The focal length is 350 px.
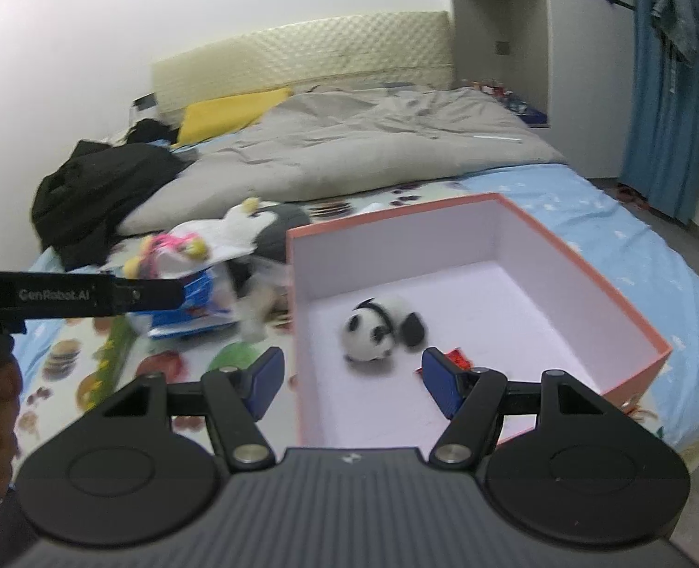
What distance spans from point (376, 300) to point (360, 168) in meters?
0.42

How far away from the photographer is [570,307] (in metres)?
0.34

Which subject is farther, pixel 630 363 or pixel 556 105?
pixel 556 105

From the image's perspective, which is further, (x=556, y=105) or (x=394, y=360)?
(x=556, y=105)

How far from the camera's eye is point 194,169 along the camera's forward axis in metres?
0.96

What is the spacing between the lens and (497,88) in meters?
1.66

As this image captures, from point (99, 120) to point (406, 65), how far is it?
2061mm

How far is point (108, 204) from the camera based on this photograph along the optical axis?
725mm

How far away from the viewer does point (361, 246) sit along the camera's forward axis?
469 mm

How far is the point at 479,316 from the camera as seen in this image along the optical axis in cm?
42.7

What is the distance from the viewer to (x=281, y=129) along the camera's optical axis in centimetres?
106.5

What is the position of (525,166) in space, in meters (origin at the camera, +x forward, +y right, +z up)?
(0.806, 0.474, 0.316)

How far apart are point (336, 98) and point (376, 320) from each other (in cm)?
104.2

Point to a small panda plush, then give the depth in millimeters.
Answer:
[375,331], 365 millimeters

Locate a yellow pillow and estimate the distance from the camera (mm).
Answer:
[231, 113], 1610 mm

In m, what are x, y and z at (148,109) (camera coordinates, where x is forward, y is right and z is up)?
(1.750, -1.312, 1.119)

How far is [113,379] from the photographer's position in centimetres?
39.7

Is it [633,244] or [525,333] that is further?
[633,244]

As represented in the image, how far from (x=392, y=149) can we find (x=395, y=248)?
362 mm
